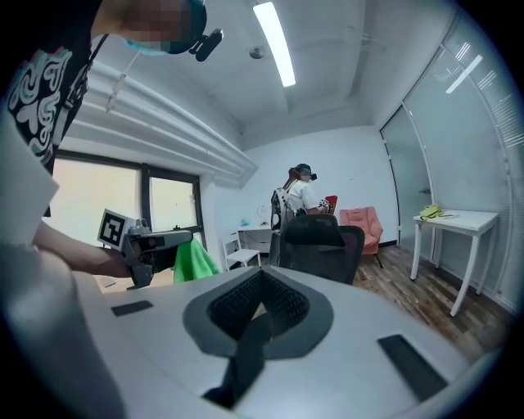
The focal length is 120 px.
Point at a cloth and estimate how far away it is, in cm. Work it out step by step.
Pixel: (300, 192)
Edges: (288, 198), (312, 193)
Apparent size = sqrt((312 - 288)**2 + (198 - 193)**2) = 25 px
Real size ~ 23.2 cm
Depth = focal length * real size / apparent size = 120 * 23.2 / 25 = 111.4 cm
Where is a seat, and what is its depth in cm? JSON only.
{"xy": [364, 218], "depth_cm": 186.4}
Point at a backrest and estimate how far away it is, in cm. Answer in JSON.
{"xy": [313, 248], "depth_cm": 67.2}
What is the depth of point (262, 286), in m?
0.096
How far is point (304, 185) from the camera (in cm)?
117.7
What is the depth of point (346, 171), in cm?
209.9
